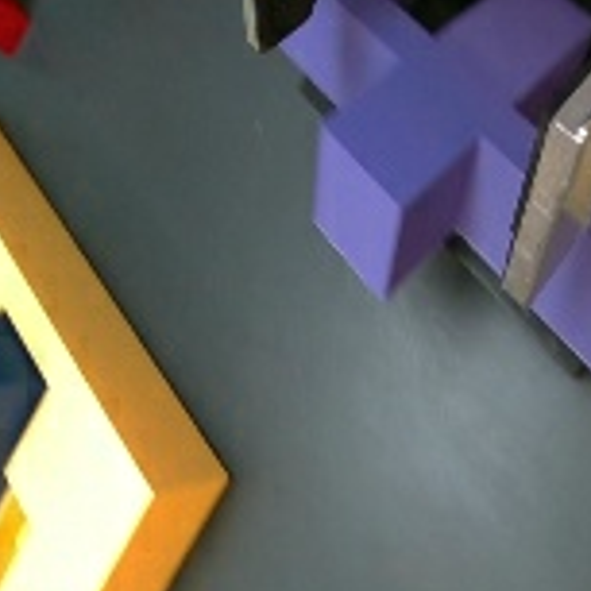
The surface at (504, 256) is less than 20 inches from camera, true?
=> Yes
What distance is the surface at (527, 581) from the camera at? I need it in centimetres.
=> Relative to the camera, the surface at (527, 581) sits at a depth of 21.6 centimetres.
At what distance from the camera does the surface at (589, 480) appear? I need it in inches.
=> The distance between the lens and the surface at (589, 480) is 8.2 inches.
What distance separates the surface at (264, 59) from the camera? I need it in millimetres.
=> The estimated depth of the surface at (264, 59) from the camera is 286 millimetres.
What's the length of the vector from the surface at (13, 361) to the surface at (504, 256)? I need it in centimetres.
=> A straight line from the surface at (13, 361) to the surface at (504, 256) would be 19.0 centimetres long.
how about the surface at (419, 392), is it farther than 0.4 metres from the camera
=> No
